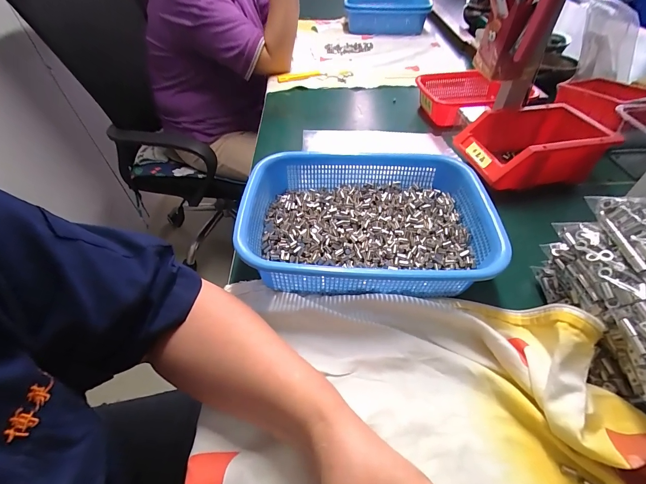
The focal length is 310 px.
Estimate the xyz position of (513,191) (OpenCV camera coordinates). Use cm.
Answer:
(29.2, -7.8, 48.3)

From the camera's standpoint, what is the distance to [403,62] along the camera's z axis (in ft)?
3.048

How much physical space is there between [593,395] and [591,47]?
0.778 m

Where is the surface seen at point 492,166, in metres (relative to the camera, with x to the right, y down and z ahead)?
(0.254, -0.113, 0.470)

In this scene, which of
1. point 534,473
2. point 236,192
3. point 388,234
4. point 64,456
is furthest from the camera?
point 236,192

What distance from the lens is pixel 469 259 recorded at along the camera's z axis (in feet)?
1.202

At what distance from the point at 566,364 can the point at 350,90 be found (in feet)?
2.444

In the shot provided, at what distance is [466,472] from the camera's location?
10.08 inches

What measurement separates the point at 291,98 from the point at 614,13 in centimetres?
65.8

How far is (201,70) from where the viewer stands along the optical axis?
2.762 ft

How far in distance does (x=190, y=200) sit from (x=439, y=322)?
0.937 metres

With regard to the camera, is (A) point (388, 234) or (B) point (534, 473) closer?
(B) point (534, 473)

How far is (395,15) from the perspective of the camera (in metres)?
1.111

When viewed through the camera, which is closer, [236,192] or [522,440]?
[522,440]

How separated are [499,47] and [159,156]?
1.040 meters

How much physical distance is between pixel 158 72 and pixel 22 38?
42.8 centimetres

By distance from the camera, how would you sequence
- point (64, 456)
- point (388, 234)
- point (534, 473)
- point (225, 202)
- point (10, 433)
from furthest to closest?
point (225, 202), point (388, 234), point (534, 473), point (64, 456), point (10, 433)

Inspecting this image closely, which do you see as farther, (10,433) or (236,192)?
(236,192)

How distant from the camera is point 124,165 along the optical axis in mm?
1015

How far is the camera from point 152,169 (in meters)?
1.031

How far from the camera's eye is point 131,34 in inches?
31.60

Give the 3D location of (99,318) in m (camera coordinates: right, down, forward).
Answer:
(-0.155, 0.053, 0.217)

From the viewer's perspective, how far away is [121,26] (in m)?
0.798
